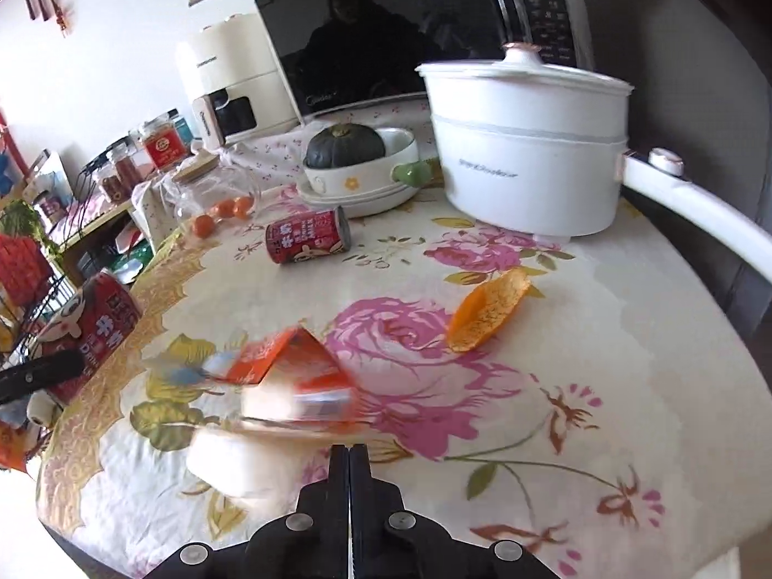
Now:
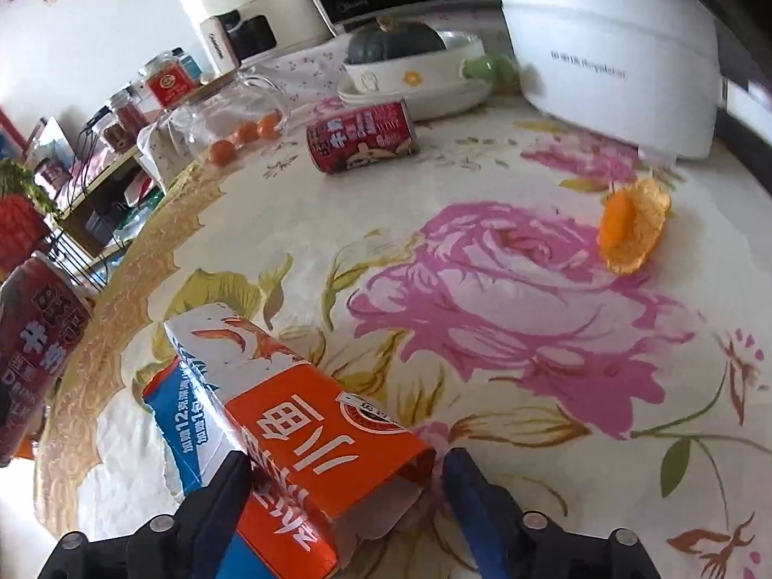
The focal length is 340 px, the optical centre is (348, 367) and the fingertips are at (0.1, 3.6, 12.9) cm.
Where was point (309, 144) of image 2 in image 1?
[267, 241]
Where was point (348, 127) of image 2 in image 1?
[295, 231]
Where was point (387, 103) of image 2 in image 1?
[326, 211]
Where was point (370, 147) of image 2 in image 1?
[310, 248]
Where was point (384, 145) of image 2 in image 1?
[321, 247]
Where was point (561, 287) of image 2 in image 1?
[416, 363]
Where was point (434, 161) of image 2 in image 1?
[356, 260]
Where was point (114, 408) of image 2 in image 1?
[115, 432]
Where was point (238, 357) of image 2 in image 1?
[208, 401]
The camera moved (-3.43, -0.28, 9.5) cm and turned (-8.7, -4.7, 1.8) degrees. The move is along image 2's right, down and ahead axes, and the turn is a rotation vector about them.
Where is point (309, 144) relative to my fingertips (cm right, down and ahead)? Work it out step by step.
Match in image 1: (267, 241)
Lens distortion: too large to triangulate
Depth by eye ≈ 23.1 cm
Right of the camera ≈ -3.2 cm
Down from the camera ≈ -18.1 cm
Offset = (right, down, depth) - fingertips = (-3.2, -18.1, 23.1) - (0.1, 3.6, 12.9) = (-3.3, -21.7, 10.2) cm
Between the fingers? no
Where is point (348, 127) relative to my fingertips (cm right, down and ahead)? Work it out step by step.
Match in image 1: (295, 231)
Lens distortion: too large to triangulate
Depth by eye ≈ 21.6 cm
Right of the camera ≈ 0.0 cm
Down from the camera ≈ -18.7 cm
Offset = (right, down, depth) - fingertips = (0.0, -18.7, 21.6) - (0.1, 3.6, 12.9) = (-0.1, -22.3, 8.7) cm
Between the fingers? no
